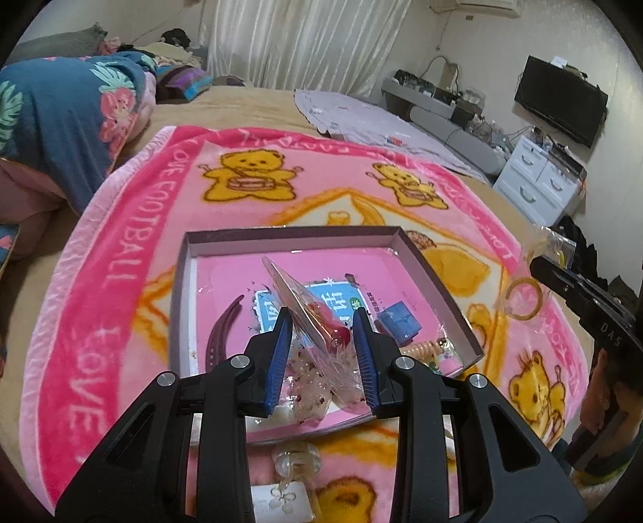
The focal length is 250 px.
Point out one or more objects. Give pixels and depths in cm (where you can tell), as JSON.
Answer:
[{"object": "tray", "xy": [435, 283], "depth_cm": 30.1}, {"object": "clear packet", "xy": [317, 322]}]

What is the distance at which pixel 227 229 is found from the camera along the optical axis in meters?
0.279

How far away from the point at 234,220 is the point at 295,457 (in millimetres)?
307

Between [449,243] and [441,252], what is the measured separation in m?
0.046

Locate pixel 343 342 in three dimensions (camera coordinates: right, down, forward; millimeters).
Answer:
(11, 42, 117)

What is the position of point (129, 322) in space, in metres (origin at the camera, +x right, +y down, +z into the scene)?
(-0.202, 0.070, 0.197)

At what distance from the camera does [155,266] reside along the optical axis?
0.837 feet

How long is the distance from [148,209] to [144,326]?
0.205 metres

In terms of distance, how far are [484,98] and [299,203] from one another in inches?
93.06

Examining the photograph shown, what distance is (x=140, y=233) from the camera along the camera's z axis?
28.2 cm

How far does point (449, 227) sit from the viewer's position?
47.9 centimetres

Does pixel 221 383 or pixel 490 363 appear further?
pixel 490 363

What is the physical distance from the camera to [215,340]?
193mm

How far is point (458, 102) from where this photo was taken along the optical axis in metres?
1.783

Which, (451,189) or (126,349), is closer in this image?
(126,349)

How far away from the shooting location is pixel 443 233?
0.456m

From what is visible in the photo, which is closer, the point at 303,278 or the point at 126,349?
the point at 126,349

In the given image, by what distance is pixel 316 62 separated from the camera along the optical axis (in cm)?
200.4
